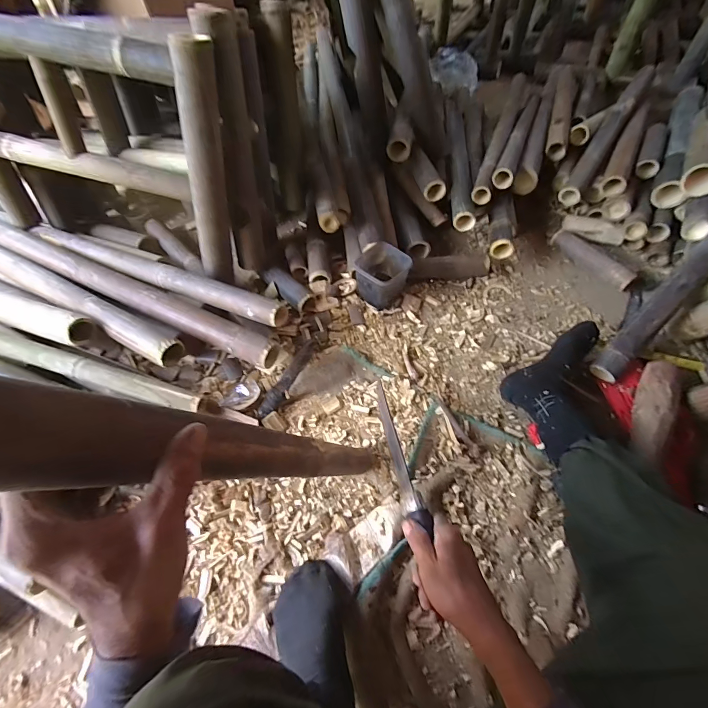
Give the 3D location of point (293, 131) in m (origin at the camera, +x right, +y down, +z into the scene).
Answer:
(-0.173, -0.638, 1.031)

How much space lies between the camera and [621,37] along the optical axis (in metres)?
1.376

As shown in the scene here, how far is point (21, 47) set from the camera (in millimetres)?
655

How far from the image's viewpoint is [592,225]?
0.969 m

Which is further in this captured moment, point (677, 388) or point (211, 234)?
point (211, 234)

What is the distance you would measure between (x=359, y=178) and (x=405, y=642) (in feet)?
3.532

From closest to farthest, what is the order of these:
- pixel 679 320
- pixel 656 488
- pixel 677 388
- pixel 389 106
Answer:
1. pixel 656 488
2. pixel 677 388
3. pixel 679 320
4. pixel 389 106

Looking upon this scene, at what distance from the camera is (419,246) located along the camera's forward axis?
1.015 meters

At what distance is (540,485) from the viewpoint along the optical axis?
26.27 inches

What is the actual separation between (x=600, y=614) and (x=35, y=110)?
156.4cm

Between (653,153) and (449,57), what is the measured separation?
38.82 inches

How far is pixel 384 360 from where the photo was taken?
846mm

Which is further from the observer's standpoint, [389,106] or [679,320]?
[389,106]

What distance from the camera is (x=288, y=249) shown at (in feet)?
3.389

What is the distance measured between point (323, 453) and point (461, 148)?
1084 mm

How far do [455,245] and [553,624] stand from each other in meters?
0.876

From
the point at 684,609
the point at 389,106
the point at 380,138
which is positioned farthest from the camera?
the point at 389,106

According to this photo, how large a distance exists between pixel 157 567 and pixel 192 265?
941mm

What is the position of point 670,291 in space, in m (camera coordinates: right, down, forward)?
(0.650, -0.128, 0.736)

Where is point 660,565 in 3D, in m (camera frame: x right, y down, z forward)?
(0.379, 0.262, 0.444)

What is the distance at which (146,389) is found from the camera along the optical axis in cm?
72.7

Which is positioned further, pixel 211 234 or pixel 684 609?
pixel 211 234

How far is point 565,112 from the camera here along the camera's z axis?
113.5 centimetres
